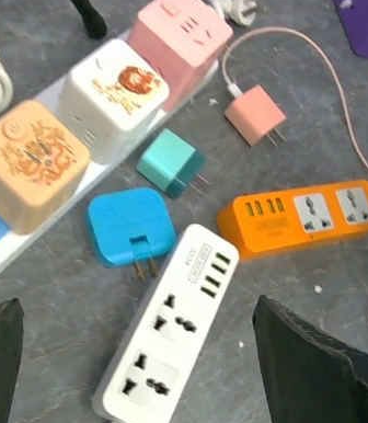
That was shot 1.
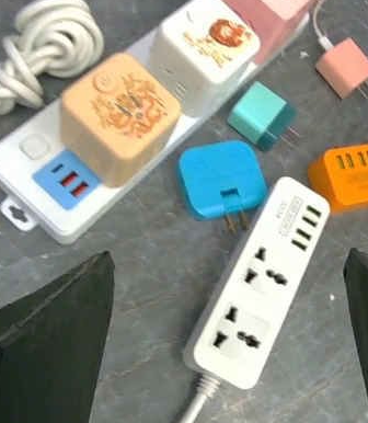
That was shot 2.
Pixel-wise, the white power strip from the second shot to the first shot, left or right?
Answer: left
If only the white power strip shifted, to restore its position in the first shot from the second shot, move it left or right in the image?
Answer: left
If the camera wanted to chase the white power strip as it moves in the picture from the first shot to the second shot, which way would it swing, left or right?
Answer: right
